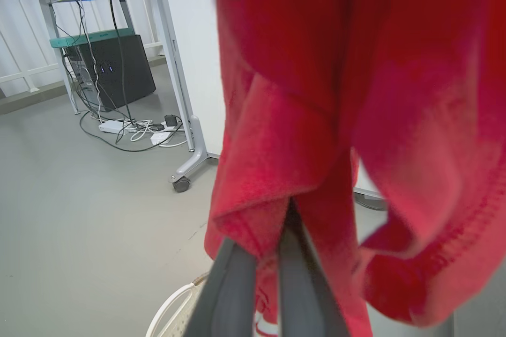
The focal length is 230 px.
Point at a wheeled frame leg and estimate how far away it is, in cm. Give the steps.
Location: (180, 180)
Edges: (181, 192), (201, 129)
Size in the image = sqrt((201 - 181)^2 + (192 - 129)^2) = 66 px
Real size: about 26.0 cm
Distance = focal length * real size / size in the image = 230 * 26.0 / 66 = 90.6 cm
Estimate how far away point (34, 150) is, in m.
1.221
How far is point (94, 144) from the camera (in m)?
1.242
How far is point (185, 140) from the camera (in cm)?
123.7
